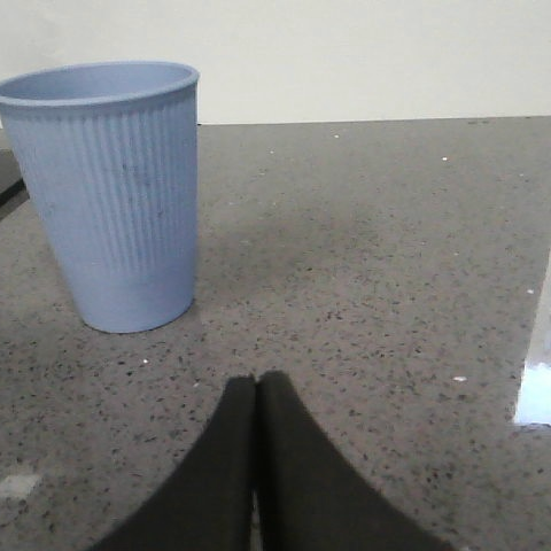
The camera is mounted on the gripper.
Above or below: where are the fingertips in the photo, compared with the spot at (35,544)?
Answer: above
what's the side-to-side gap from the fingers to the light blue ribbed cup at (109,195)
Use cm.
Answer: left: 5.7 cm
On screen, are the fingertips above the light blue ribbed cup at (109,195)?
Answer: no
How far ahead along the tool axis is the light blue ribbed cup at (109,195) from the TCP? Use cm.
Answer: 11.2 cm
